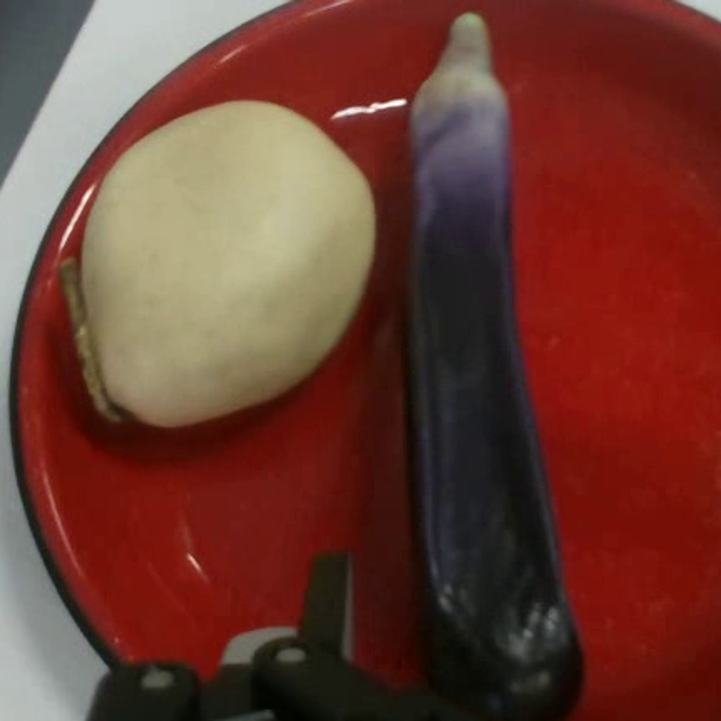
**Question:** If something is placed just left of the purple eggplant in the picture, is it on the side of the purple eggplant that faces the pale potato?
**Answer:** Yes.

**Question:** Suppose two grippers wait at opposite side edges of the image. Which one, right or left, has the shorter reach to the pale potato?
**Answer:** Left.

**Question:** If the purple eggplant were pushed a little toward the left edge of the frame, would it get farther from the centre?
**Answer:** No.

